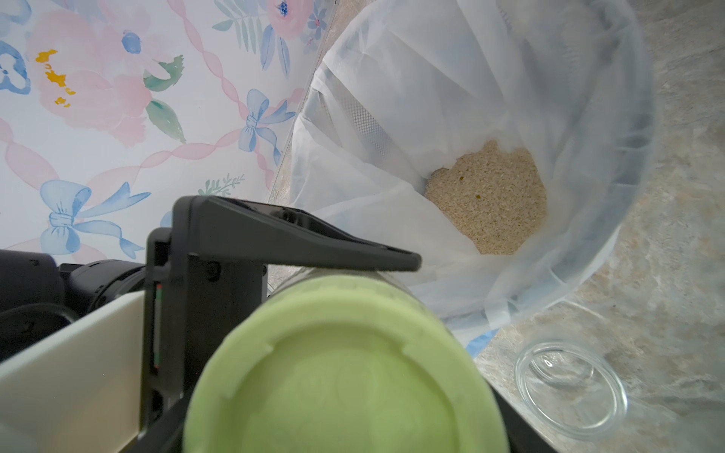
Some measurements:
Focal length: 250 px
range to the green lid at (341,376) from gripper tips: 4.0 cm
